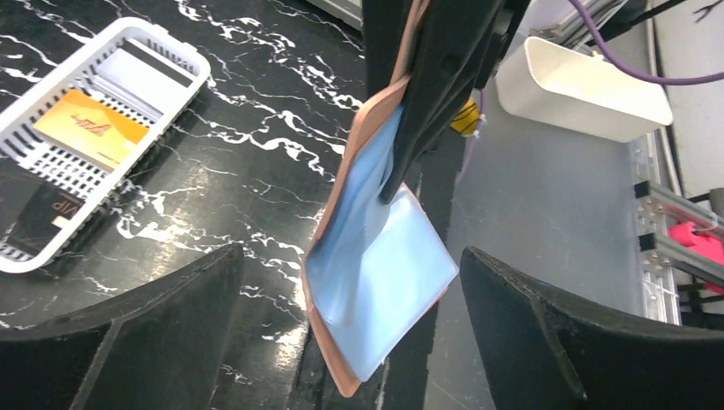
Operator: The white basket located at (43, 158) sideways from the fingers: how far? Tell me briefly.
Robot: About 30.2 centimetres left.
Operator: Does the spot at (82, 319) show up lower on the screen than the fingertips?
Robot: Yes.
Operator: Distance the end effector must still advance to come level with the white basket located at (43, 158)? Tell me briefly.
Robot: Something like 18.3 centimetres.
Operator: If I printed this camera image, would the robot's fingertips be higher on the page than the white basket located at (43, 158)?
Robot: No.
